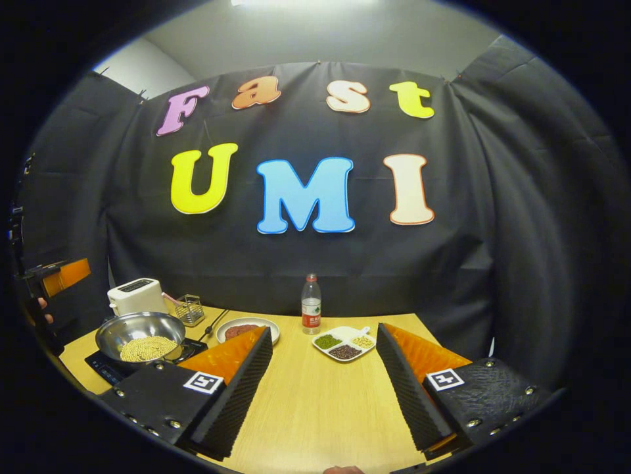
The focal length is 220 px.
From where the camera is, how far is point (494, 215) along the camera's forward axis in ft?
1.775

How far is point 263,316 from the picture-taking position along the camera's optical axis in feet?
2.458

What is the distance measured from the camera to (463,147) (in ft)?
1.981

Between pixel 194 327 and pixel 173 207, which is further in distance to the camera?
pixel 173 207

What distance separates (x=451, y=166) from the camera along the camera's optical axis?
635 mm

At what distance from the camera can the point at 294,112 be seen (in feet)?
2.317

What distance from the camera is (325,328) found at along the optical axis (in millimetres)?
655

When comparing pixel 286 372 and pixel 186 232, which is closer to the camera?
pixel 286 372

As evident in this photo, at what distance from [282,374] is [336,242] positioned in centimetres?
50.2

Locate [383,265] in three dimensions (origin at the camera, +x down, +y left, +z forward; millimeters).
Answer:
(113, -237, 703)

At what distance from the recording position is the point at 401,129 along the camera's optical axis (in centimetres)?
66.6

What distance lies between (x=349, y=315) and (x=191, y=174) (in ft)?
2.966

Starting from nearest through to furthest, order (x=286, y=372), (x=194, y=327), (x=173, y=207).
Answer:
(x=286, y=372), (x=194, y=327), (x=173, y=207)

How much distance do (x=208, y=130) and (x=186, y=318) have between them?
87.2 centimetres

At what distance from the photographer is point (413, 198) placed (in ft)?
2.213

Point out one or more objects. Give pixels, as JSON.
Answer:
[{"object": "cooktop", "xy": [103, 365]}, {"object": "table", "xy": [319, 409]}]

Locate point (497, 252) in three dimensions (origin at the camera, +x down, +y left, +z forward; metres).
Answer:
(0.055, -0.624, 0.520)

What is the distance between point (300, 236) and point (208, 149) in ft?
1.898
